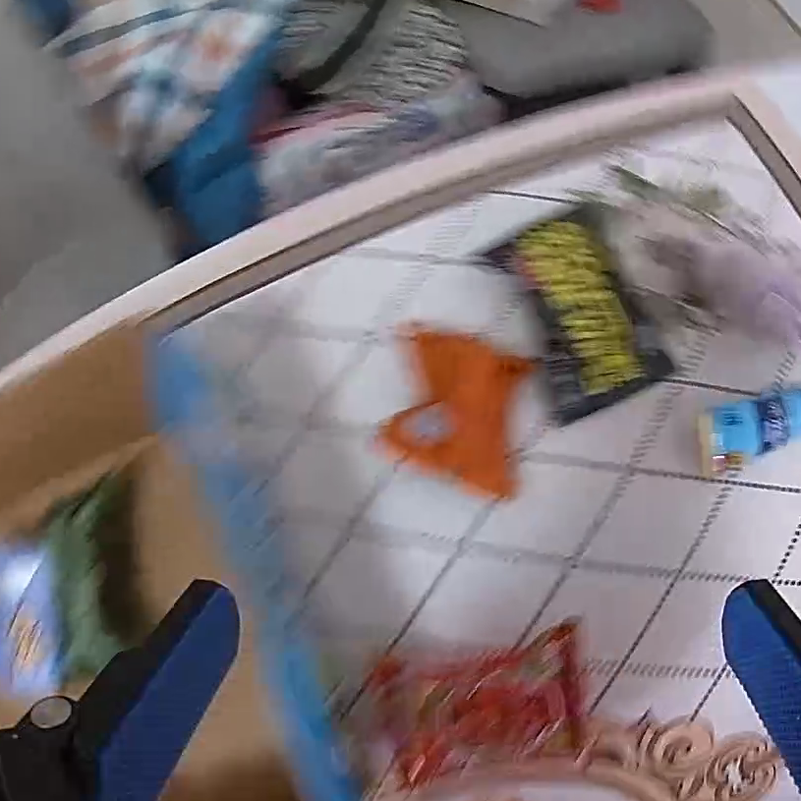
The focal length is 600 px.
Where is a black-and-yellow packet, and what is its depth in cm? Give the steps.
Location: (587, 312)
Edges: (532, 223), (617, 402)
Span in pixels = √((617 - 532)² + (402 - 223)²) = 198 px
Actual span ≈ 11.4 cm
Distance = focal length · actual span / span in pixels = 600 · 11.4 / 198 = 34.5 cm
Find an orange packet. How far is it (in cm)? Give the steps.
Location: (457, 415)
Edges: (443, 477), (476, 336)
Span in pixels = √((476 - 443)² + (477 - 336)²) = 145 px
Actual span ≈ 7.5 cm
Distance = focal length · actual span / span in pixels = 600 · 7.5 / 145 = 31.0 cm
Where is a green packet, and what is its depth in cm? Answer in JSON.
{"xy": [95, 578], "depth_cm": 26.8}
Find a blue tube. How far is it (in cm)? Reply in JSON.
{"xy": [796, 408], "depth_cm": 30.8}
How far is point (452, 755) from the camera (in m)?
0.272
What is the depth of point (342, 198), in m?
0.366
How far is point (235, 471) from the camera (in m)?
0.280
